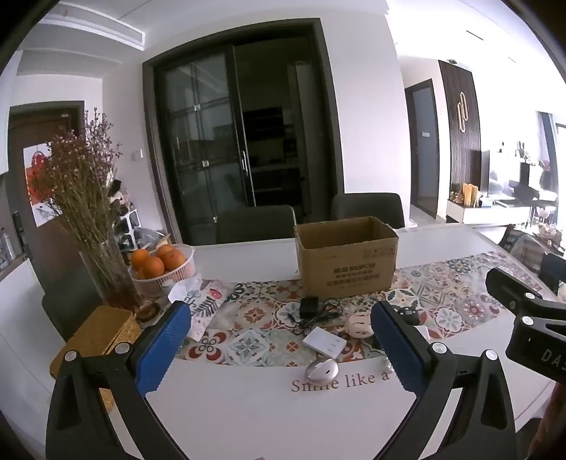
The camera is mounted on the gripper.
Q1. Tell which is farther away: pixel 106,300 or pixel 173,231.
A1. Pixel 173,231

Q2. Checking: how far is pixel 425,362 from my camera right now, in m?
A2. 0.06 m

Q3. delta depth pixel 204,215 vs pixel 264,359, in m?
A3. 1.52 m

